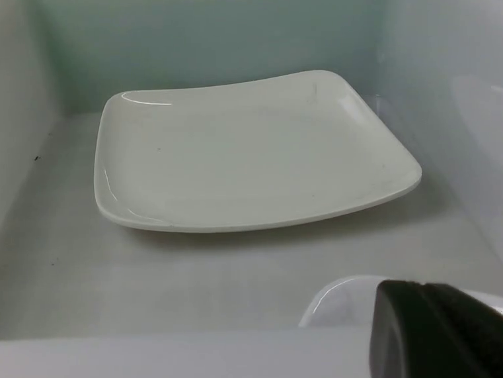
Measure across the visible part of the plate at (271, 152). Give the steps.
True span ≈ 23.2 cm
Edge pixels: (95, 171), (395, 137)
Apparent span = √((395 - 95)² + (171 - 137)²) = 302 px
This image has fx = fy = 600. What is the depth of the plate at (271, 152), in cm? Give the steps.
Distance = focal length · true span / apparent span = 600 · 23.2 / 302 = 46.1 cm
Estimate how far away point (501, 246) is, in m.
0.365
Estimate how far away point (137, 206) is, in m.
0.434
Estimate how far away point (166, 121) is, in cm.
55.3
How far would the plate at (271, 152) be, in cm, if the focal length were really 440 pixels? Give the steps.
Distance = focal length · true span / apparent span = 440 · 23.2 / 302 = 33.8 cm
